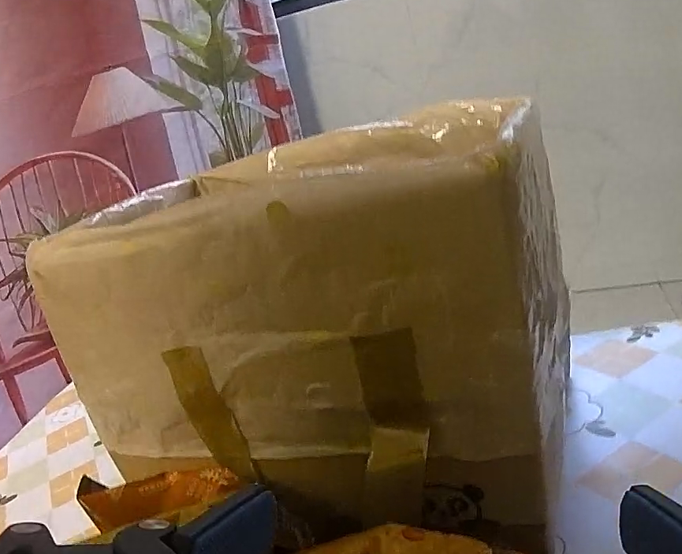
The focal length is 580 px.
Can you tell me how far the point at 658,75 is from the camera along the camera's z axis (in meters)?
1.404

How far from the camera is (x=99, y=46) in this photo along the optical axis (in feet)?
3.730

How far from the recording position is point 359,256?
24.3 cm

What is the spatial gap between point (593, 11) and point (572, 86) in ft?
0.753

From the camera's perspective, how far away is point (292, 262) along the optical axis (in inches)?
10.02

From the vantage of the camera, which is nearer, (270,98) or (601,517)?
(601,517)

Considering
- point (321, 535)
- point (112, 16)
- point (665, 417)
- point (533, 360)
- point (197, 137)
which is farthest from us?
point (197, 137)

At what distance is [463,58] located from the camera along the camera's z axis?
5.105ft

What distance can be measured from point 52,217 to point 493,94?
1176mm

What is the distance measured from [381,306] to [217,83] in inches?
49.35

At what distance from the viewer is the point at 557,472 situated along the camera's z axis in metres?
0.305

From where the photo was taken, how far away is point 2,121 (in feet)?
3.294

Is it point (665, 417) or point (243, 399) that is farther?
point (665, 417)

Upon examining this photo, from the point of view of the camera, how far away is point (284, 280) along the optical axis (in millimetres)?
260

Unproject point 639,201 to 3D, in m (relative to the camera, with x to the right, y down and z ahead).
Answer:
(0.857, -0.240, 1.550)

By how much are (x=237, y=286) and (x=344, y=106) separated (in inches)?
59.50

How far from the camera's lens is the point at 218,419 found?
312mm

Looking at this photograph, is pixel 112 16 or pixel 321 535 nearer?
pixel 321 535

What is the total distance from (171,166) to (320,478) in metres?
1.117

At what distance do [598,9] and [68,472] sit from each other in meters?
1.598

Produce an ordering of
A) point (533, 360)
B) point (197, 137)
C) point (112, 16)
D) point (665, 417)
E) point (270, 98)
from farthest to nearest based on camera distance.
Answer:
point (270, 98) > point (197, 137) > point (112, 16) > point (665, 417) > point (533, 360)

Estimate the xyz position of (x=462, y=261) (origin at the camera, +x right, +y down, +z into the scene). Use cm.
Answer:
(4.8, -0.7, 22.9)

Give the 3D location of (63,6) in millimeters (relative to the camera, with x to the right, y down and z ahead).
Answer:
(-610, -581, 1062)
